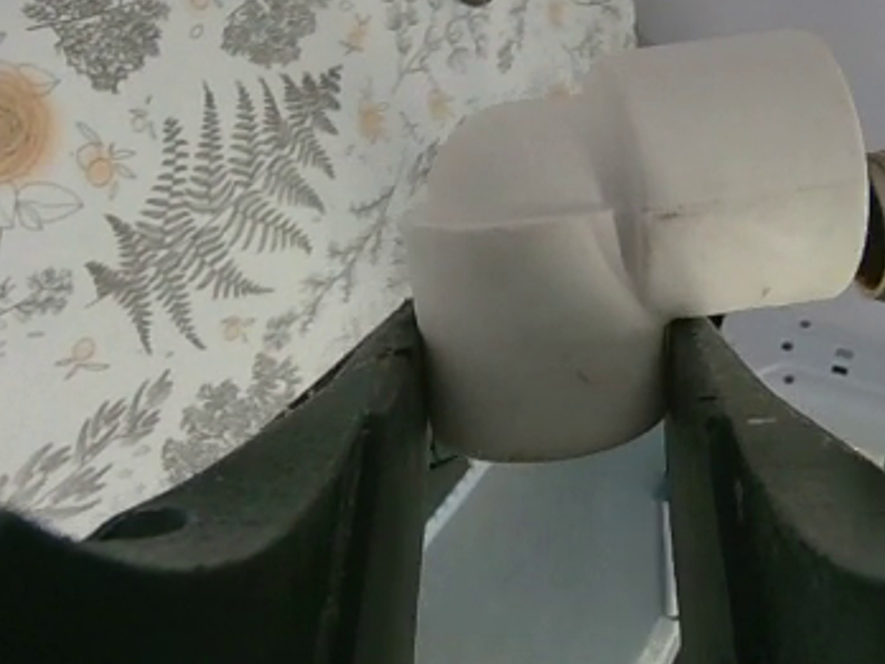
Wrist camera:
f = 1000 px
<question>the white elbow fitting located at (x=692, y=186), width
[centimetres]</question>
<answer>6 centimeters</answer>
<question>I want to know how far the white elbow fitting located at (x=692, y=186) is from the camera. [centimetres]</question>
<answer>12 centimeters</answer>
